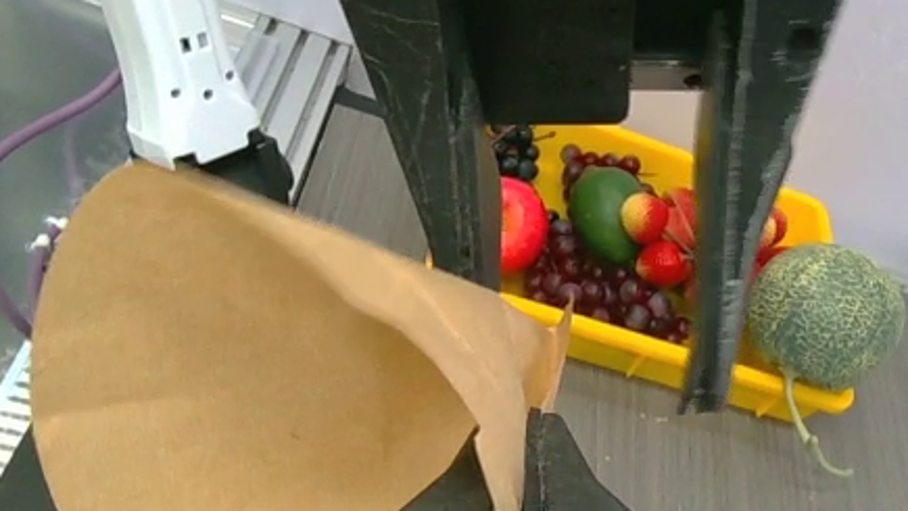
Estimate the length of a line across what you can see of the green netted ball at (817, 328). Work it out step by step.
Actual size ≈ 10.5 cm
Edges: (794, 376), (856, 253)
Size in pixels = √((856 − 794)² + (376 − 253)²) = 138 px
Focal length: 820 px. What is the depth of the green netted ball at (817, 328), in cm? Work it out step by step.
Depth = focal length × actual size ÷ size in pixels = 820 × 10.5 ÷ 138 = 62.4 cm
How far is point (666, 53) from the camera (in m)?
0.192
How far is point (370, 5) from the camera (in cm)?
15.2
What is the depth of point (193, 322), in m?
0.132
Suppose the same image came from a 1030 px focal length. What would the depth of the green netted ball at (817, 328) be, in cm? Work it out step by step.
Depth = focal length × actual size ÷ size in pixels = 1030 × 10.5 ÷ 138 = 78.4 cm
